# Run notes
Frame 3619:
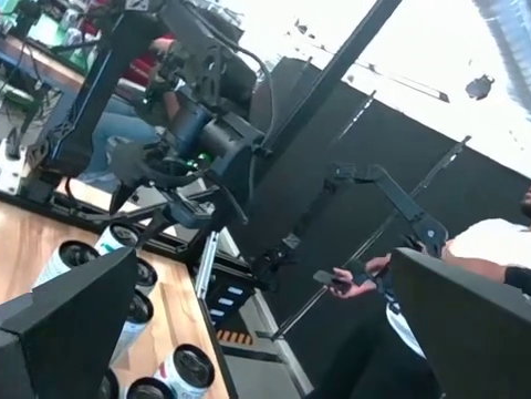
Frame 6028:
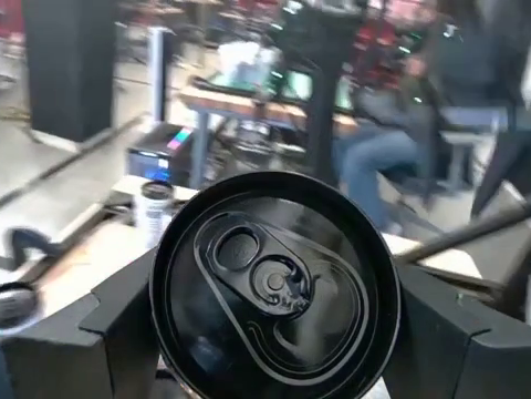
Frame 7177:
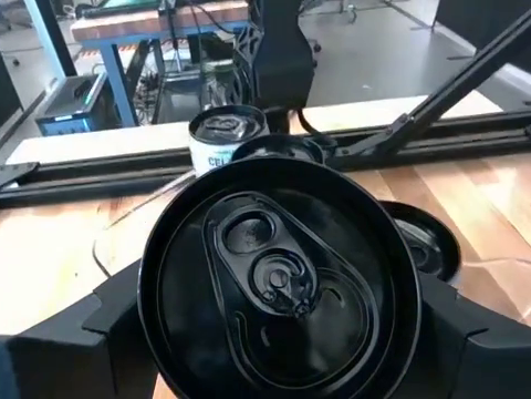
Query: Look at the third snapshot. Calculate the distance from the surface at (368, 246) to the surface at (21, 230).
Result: About 0.5 meters.
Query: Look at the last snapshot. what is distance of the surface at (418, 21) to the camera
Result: I'd say 3.7 meters.
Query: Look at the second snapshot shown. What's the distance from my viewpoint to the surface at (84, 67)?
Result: It's roughly 2.6 meters from the lens.
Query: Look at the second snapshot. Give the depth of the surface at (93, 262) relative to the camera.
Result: 0.6 meters or so.
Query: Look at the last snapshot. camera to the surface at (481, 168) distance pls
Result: Roughly 0.5 meters from the viewpoint.
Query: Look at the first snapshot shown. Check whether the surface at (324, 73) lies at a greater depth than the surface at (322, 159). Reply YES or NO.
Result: NO
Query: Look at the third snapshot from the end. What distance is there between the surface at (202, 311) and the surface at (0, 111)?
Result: Around 2.2 meters.
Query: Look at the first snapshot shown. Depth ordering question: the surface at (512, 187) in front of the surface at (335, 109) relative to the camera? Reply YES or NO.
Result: YES
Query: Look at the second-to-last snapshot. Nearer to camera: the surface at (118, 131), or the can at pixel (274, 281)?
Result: It's the can at pixel (274, 281).
